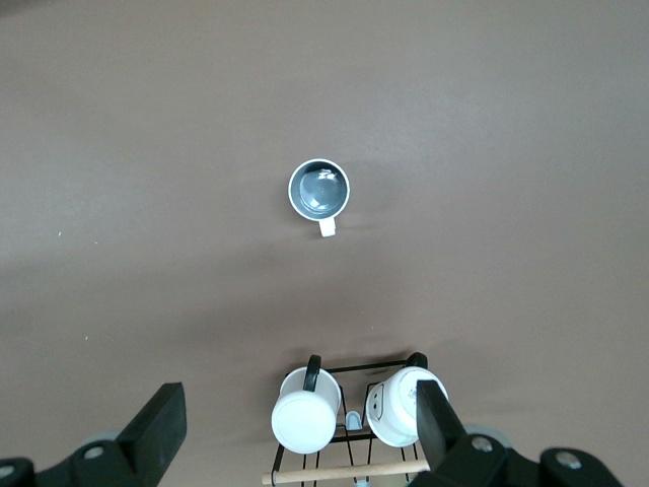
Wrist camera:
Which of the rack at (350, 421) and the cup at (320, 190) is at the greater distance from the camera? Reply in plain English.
The cup is deeper.
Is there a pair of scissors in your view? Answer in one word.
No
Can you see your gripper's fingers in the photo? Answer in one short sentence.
Yes, my dark gripper fingers are visible at the bottom of the photo.
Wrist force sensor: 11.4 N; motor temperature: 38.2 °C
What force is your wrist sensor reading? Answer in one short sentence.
My wrist force sensor reads 11.4 N.
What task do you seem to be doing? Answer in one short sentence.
I seem to be placing mugs on a rack or taking them off it.
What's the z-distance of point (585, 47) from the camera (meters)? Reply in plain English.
Somewhere near 0.568 metres.
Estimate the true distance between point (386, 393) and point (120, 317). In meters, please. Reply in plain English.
Estimated: 0.469 metres.
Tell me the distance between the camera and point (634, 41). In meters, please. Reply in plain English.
Around 0.563 metres.
